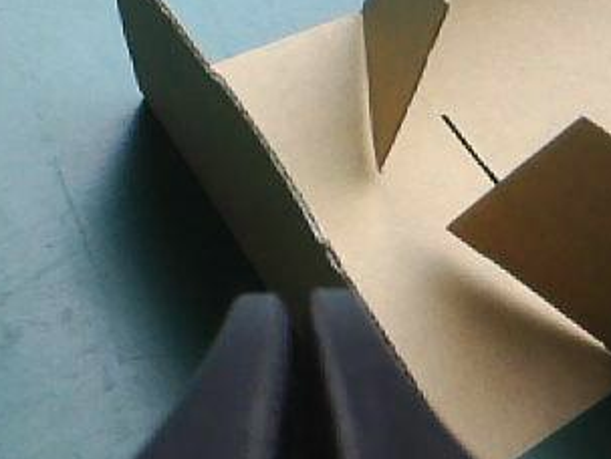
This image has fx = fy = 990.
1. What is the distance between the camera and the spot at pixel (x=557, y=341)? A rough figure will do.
37 centimetres.
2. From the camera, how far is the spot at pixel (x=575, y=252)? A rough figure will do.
33 centimetres.
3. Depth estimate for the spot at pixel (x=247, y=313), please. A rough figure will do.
11 centimetres.
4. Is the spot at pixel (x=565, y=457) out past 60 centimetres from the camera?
No.
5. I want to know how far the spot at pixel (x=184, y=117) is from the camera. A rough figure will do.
34 centimetres.
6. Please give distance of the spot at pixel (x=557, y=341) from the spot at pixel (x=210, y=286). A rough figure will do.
13 centimetres.
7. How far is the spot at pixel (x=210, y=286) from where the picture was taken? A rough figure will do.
35 centimetres.
